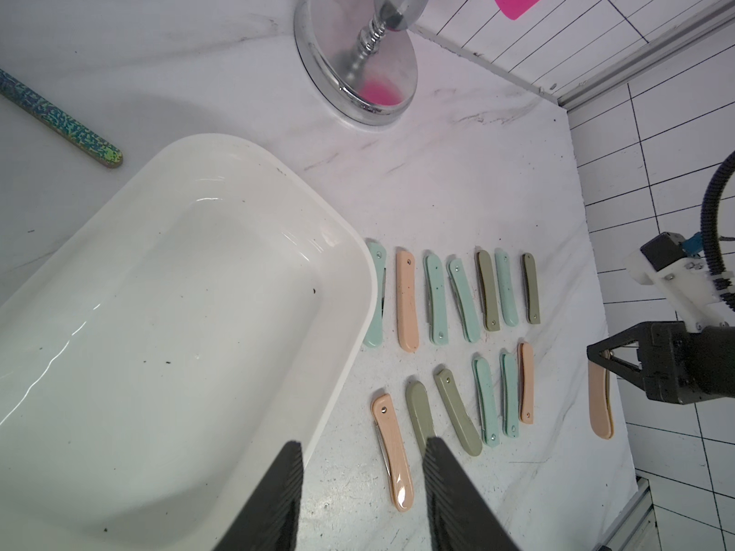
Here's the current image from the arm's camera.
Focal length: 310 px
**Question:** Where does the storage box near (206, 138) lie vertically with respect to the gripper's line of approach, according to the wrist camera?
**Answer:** Viewed through the wrist-mounted camera, the storage box near (206, 138) is displaced vertically from the gripper's boresight by 7.3 centimeters up.

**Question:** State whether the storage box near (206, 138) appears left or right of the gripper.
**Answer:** In the photo, the storage box near (206, 138) is found to the left of the gripper.

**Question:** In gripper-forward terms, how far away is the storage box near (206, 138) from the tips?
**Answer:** Measured along the approach axis, the fingertips are short of the storage box near (206, 138) by 14.2 centimeters.

